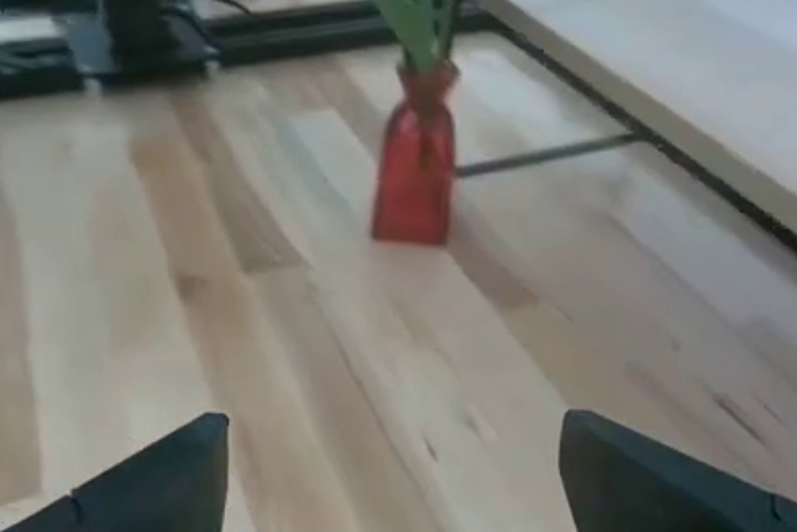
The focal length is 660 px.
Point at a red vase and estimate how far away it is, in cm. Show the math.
Position in the image: (415, 176)
Opposite edges: (409, 242), (425, 71)
Apparent span = sqrt((425 - 409)^2 + (242 - 71)^2) = 172 px
Real span ≈ 11.0 cm
Depth = focal length * real span / apparent span = 660 * 11.0 / 172 = 42.2 cm
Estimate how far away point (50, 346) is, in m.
0.371
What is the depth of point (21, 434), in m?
0.329
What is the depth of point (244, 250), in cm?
43.6
